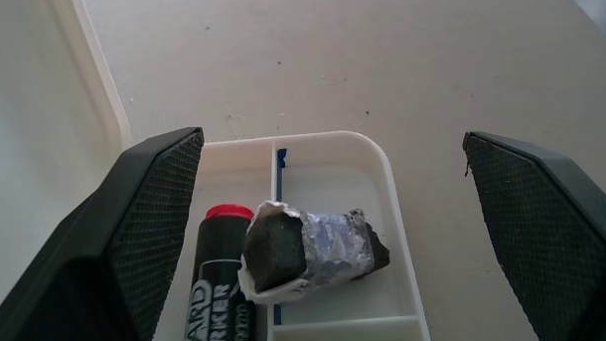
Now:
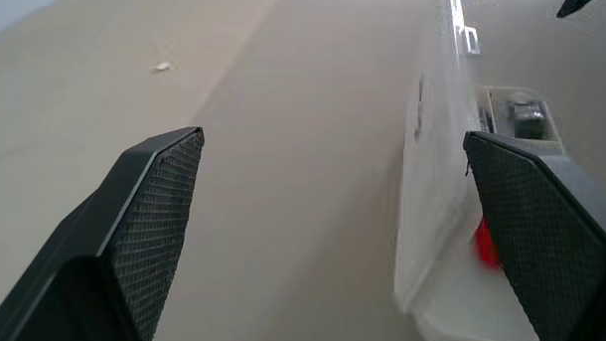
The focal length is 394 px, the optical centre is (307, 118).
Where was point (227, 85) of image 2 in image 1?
out of view
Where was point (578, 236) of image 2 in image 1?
on the gripper
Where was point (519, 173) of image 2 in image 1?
on the gripper
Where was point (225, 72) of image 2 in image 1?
out of view
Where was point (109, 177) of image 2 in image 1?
on the gripper
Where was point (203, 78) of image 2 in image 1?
out of view
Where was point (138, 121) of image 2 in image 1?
out of view
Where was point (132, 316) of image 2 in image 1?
on the gripper
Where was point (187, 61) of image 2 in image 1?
out of view
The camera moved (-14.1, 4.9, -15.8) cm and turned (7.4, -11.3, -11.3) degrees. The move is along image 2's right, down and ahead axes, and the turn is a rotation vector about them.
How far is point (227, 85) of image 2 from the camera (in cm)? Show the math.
Same point in image 1: out of view, so can't triangulate
Depth by eye ≈ 37.3 cm
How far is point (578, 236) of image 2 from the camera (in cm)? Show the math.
Same point in image 1: it moves with the camera, so can't triangulate
Depth by eye ≈ 6.2 cm
